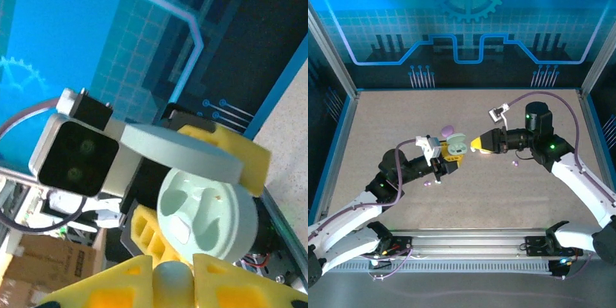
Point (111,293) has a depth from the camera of 7.0 centimetres.
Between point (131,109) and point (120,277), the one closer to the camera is point (120,277).
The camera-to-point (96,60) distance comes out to 67.8 centimetres.
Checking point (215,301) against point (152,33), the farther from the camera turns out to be point (152,33).
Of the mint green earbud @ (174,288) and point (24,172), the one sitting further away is point (24,172).
